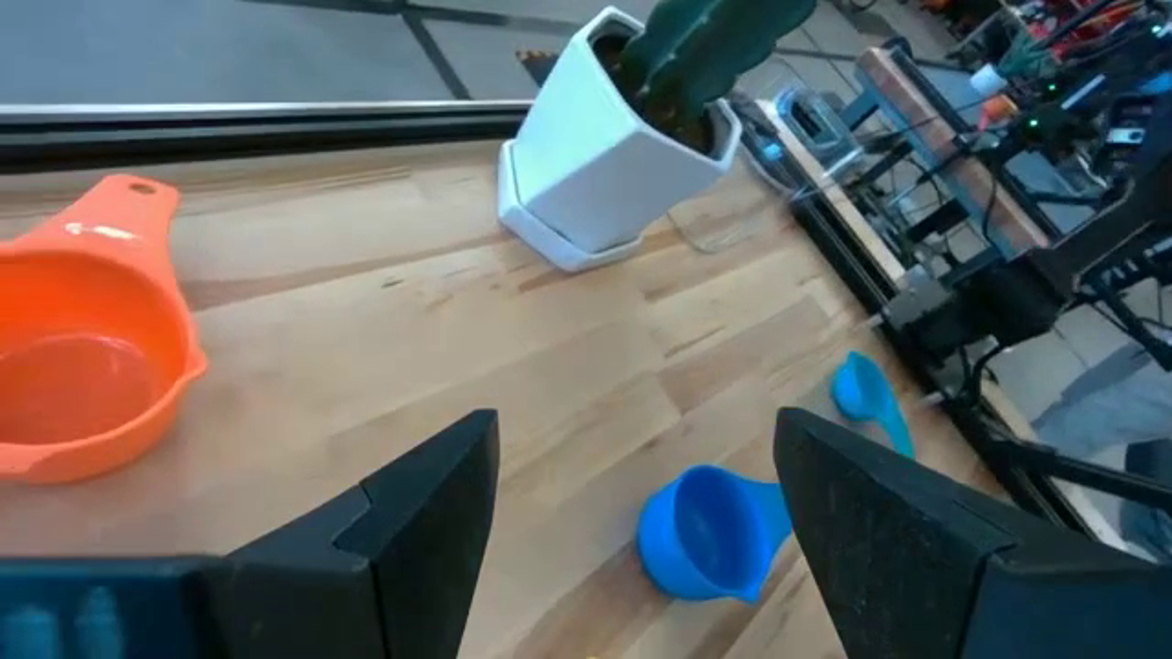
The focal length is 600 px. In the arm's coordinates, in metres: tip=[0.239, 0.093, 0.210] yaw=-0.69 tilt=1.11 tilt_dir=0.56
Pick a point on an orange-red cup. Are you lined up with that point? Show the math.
Orange-red cup: pixel (103, 359)
Where the gripper would land if lowered straight down: (348, 647)
Gap right in the image ≈ -0.135 m
Gap up in the image ≈ 0.102 m
Image right, in the arm's axes = (cos(yaw), sin(yaw)) = (cos(-0.69), sin(-0.69)) = (0.771, -0.637)
Image up, in the arm's axes = (-sin(yaw), cos(yaw)) = (0.637, 0.771)
Move = gap right × image right + gap up × image up = -0.135 × (0.771, -0.637) + 0.102 × (0.637, 0.771) = (-0.039, 0.165) m
New position = tip + move = (0.239, 0.093) + (-0.039, 0.165) = (0.200, 0.258) m
Length of the move = √((-0.039)² + 0.165²) = 0.170 m
Lined up (within 0.02 m)? 0.170 ≥ 0.02, so no
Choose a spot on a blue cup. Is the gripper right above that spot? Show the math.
Blue cup: pixel (715, 520)
Where the gripper would land if lowered straight down: (348, 647)
Gap right in the image ≈ 0.210 m
Gap up in the image ≈ 0.093 m
Image right, in the arm's axes = (cos(yaw), sin(yaw)) = (cos(-0.69), sin(-0.69)) = (0.771, -0.637)
Image up, in the arm's axes = (-sin(yaw), cos(yaw)) = (0.637, 0.771)
Move = gap right × image right + gap up × image up = 0.210 × (0.771, -0.637) + 0.093 × (0.637, 0.771) = (0.221, -0.062) m
New position = tip + move = (0.239, 0.093) + (0.221, -0.062) = (0.460, 0.031) m
Length of the move = √(0.221² + (-0.062)²) = 0.230 m
Lined up (within 0.02 m)? 0.230 ≥ 0.02, so no
